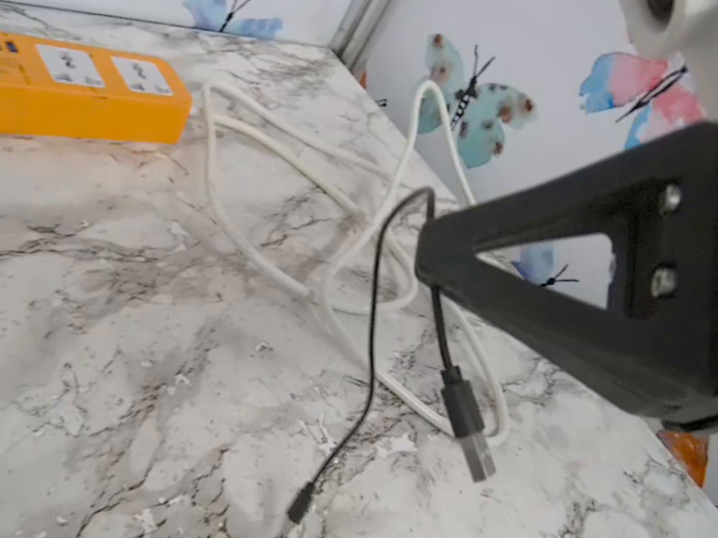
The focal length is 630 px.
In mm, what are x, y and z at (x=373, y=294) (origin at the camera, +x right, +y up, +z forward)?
(9, -21, 469)

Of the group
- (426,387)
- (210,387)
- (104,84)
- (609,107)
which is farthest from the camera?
(609,107)

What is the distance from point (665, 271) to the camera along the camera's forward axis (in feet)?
0.496

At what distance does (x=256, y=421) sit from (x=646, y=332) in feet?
0.771

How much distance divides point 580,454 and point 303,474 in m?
0.265

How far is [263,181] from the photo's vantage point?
501mm

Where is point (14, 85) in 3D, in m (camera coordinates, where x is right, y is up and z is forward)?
(-0.196, 0.096, 0.360)

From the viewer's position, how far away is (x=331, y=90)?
2.247 ft

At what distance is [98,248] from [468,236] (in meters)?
0.261

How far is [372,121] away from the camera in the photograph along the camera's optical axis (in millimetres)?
690

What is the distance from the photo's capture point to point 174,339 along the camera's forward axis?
1.128ft

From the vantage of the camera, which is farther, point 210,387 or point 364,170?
point 364,170

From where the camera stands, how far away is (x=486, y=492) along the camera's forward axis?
40.8 centimetres

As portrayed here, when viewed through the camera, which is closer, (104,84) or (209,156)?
(104,84)

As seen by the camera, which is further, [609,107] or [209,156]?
[609,107]

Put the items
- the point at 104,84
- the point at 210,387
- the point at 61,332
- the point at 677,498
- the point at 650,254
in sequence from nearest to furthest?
the point at 650,254, the point at 61,332, the point at 210,387, the point at 104,84, the point at 677,498

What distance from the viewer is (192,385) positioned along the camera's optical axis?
33.0 cm

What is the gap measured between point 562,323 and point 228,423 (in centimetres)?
21.7

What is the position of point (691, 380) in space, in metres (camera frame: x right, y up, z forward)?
(0.070, -0.023, 0.139)

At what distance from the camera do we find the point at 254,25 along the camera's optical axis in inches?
27.07

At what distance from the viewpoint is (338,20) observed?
0.764 m

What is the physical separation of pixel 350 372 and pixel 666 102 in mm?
408

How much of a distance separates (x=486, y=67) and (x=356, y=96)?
0.140m
